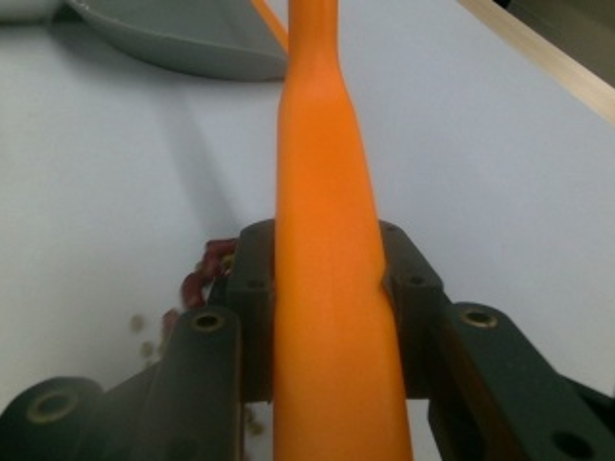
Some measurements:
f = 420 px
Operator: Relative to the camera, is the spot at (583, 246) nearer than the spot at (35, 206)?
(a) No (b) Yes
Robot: (a) No
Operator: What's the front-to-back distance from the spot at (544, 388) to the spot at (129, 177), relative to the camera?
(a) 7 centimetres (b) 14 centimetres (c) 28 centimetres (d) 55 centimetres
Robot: (b) 14 centimetres
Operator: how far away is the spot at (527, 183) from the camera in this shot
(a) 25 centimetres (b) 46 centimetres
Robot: (a) 25 centimetres
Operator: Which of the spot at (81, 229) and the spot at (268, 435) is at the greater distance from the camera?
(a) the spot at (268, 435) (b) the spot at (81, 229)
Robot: (b) the spot at (81, 229)
